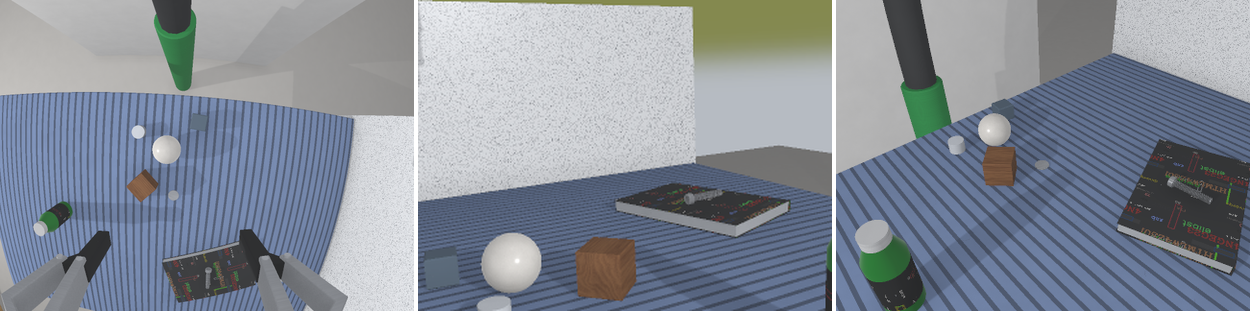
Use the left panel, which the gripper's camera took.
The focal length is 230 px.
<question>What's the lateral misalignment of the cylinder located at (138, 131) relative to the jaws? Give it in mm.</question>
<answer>84 millimeters left</answer>
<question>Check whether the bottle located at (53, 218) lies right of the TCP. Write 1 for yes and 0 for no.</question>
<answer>0</answer>
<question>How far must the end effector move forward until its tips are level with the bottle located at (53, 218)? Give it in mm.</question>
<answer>approx. 243 millimeters</answer>
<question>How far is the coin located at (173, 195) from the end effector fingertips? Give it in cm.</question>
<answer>approx. 32.7 centimeters</answer>
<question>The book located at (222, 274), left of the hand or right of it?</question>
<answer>right</answer>
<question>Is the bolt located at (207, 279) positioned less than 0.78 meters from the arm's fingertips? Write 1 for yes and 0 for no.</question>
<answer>1</answer>
